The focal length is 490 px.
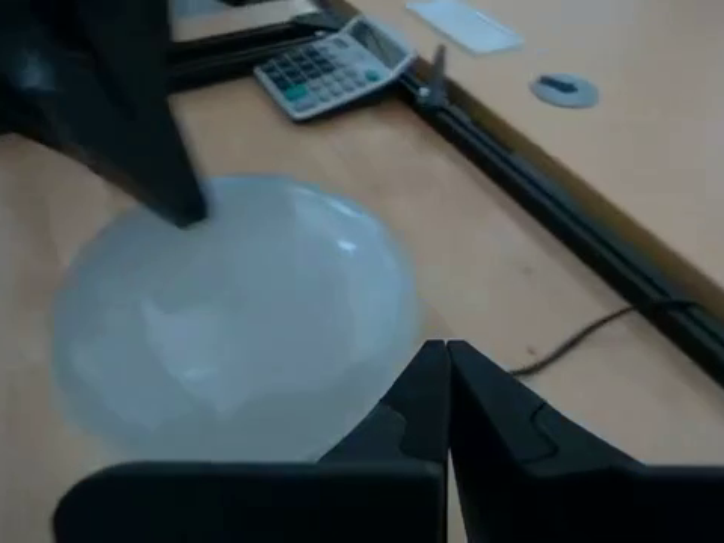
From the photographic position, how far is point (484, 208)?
404 mm

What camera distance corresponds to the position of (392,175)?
0.434 m

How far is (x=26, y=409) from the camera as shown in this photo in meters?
0.295

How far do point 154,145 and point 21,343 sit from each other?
9.75 inches

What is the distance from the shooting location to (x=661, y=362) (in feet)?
0.997

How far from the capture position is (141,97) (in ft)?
0.484

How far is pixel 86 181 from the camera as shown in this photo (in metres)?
0.430

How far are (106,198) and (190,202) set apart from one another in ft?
1.021

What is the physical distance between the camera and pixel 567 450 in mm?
59

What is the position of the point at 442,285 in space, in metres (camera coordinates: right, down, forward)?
(0.058, 0.010, 0.350)

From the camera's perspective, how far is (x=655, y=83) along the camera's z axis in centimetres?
54.3

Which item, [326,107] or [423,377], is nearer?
[423,377]

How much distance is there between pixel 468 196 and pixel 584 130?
0.166 m

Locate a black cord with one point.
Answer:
(578, 338)

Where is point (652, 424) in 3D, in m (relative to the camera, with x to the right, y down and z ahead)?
(0.172, 0.091, 0.277)

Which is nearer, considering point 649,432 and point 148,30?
point 148,30

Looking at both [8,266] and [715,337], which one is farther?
[8,266]

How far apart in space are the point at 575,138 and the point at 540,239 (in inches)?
6.06
